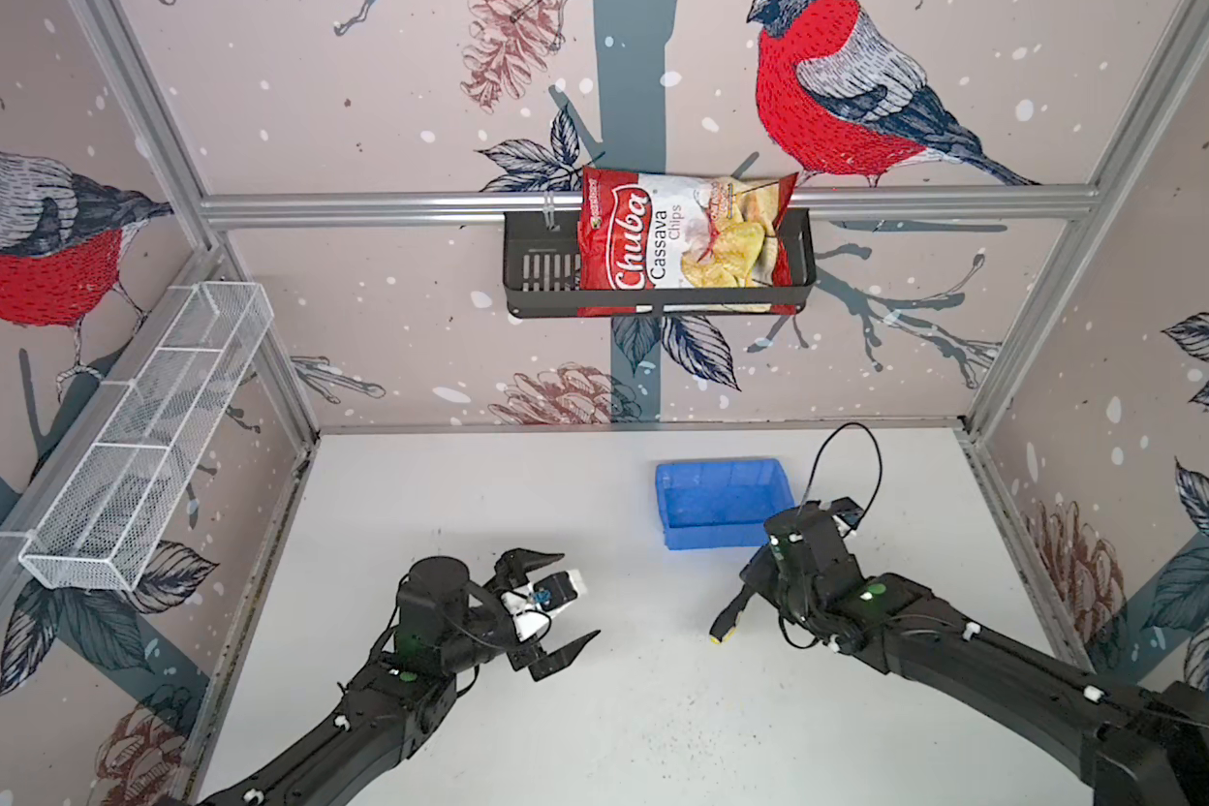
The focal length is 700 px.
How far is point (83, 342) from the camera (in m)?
0.769
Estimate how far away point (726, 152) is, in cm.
92.6
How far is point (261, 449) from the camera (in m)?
1.148
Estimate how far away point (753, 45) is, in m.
0.839
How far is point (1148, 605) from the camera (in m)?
0.886
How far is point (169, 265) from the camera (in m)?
0.935
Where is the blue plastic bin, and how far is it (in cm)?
(704, 506), 110.6 cm
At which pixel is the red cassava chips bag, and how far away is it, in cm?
(641, 230), 89.2 cm
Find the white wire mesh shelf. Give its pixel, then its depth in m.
(113, 513), 0.725 m
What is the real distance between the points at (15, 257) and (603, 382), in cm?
77.5
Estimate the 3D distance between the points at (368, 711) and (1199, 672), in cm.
91.4
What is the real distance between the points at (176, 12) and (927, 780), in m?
1.213
